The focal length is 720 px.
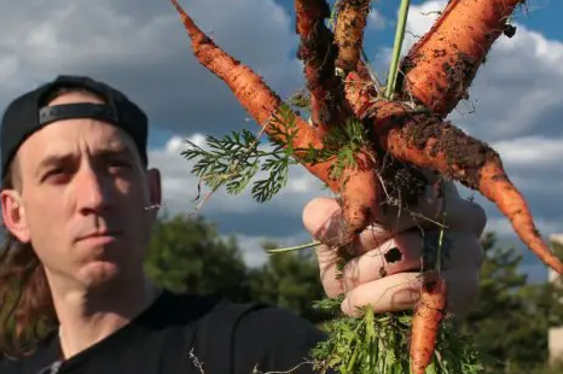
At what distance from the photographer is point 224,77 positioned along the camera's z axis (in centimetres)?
202

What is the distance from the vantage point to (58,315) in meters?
3.31

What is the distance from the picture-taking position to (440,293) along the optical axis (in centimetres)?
159

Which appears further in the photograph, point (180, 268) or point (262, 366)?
point (180, 268)

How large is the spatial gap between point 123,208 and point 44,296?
2.87ft

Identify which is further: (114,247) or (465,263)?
(114,247)

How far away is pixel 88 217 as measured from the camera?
9.53 ft

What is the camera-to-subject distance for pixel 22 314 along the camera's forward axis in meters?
3.56

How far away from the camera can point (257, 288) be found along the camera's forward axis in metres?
34.1

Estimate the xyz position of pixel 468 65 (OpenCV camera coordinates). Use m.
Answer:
(0.48, -0.32, 1.92)

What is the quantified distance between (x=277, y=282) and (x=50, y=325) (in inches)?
1194

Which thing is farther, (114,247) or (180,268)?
(180,268)

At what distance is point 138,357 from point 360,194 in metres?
1.68

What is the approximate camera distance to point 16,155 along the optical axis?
10.6 feet

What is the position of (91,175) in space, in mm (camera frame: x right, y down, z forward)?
(-792, -47, 2963)

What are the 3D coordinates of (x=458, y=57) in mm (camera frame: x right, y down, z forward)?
(454, -335, 1897)

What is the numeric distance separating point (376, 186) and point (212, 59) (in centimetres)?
67

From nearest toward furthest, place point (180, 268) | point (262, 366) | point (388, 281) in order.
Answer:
point (388, 281), point (262, 366), point (180, 268)

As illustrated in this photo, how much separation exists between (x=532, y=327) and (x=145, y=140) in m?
29.8

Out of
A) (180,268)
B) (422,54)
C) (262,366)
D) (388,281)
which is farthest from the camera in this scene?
(180,268)

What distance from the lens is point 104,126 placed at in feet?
10.1

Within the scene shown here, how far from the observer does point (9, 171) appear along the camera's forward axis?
334 cm

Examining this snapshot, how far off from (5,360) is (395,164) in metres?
2.52
